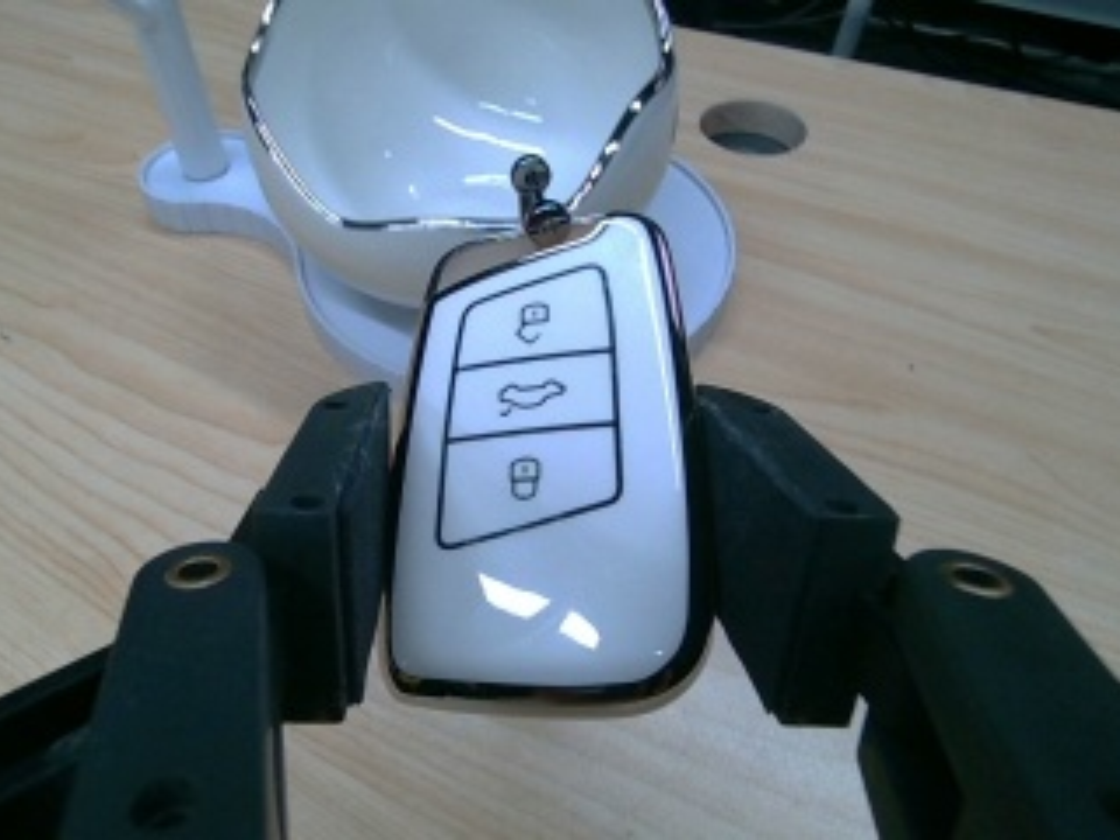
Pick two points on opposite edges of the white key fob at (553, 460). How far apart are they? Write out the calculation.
Physical size ≈ 3.6 cm
Opposite edges: (400, 460), (684, 460)
Size in the image = 684 − 400 = 284 px
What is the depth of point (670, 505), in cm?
8.9
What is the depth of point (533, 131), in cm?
28.4
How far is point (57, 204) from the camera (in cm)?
34.8
